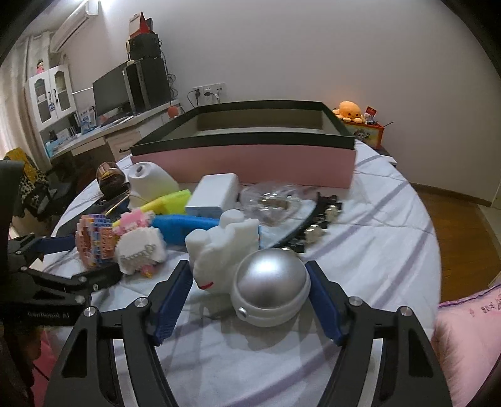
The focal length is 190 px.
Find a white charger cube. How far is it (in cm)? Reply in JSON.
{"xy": [214, 195], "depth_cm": 17.3}
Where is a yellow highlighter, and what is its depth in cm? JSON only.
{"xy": [169, 204], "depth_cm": 17.3}
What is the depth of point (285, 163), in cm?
18.9
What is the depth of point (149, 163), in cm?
17.7
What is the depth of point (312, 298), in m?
0.09
